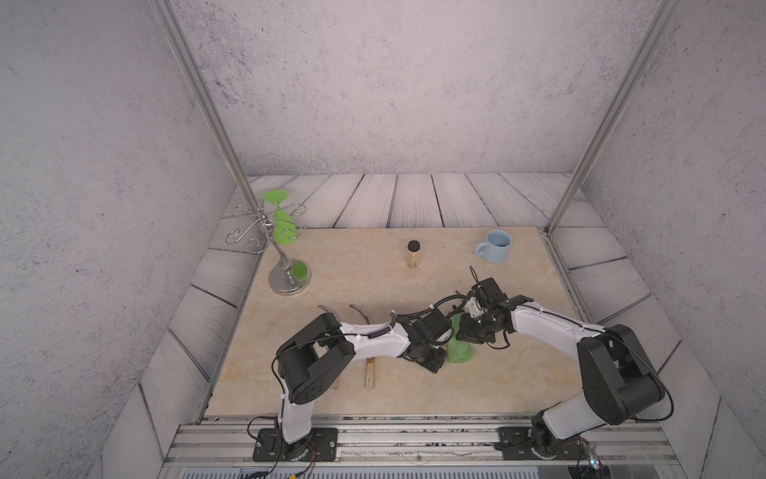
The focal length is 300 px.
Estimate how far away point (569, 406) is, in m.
0.569
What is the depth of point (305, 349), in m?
0.510
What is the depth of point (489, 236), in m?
1.110
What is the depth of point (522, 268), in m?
1.120
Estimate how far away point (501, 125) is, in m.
0.950
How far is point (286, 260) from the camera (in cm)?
99.4
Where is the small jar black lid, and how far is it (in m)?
(413, 250), 1.054 m
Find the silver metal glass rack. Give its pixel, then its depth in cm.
(290, 277), 107.6 cm
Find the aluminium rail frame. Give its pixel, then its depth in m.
(444, 446), 0.758 m
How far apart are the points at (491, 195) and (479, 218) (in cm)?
12.0
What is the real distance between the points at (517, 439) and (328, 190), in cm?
96.6
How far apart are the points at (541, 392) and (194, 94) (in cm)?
126.7
